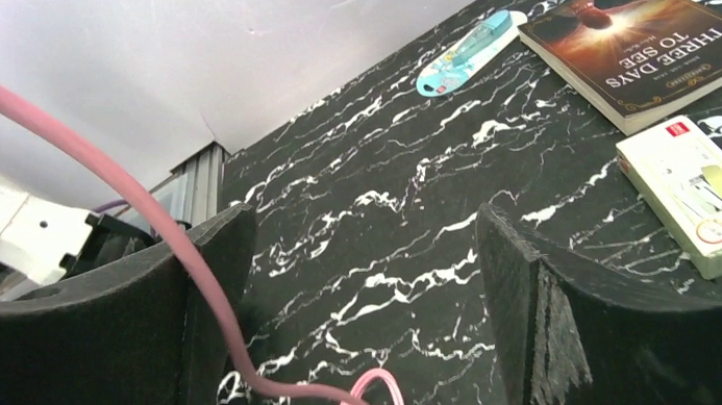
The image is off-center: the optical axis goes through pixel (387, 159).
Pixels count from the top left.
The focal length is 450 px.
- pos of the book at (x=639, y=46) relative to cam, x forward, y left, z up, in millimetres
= (440, -247, 111)
